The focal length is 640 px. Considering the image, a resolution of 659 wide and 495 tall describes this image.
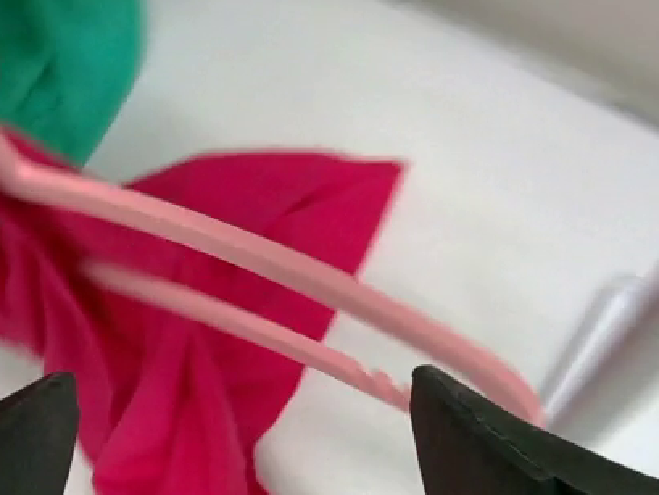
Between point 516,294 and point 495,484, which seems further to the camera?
point 516,294

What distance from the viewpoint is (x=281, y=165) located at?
582 millimetres

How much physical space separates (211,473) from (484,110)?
1.376ft

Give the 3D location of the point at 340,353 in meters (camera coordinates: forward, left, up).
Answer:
(0.479, -0.008, -0.080)

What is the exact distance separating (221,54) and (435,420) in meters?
0.615

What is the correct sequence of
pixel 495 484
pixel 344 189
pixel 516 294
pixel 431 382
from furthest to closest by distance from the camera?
1. pixel 344 189
2. pixel 516 294
3. pixel 431 382
4. pixel 495 484

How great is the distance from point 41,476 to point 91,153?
0.533 metres

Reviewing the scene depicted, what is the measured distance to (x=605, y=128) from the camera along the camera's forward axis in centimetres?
61.2

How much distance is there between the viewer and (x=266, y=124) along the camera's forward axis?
0.622 m

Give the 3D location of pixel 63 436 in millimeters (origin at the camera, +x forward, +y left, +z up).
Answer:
(130, 57, -41)

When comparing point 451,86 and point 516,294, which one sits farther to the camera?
point 451,86

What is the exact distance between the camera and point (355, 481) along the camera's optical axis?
0.437m

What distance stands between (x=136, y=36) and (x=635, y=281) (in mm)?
520

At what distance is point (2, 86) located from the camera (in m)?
0.613

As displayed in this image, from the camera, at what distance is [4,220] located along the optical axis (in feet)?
0.874

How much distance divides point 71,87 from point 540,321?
1.604 feet

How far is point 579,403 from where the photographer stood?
283 millimetres

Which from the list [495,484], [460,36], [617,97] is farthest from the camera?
[460,36]

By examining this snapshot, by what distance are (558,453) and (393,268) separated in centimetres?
43.9

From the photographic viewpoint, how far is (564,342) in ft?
1.621

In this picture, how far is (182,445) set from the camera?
0.399 m

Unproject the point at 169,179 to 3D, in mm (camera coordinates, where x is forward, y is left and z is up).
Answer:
(572, 145, 61)

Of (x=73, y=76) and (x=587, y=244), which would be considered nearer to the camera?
(x=587, y=244)
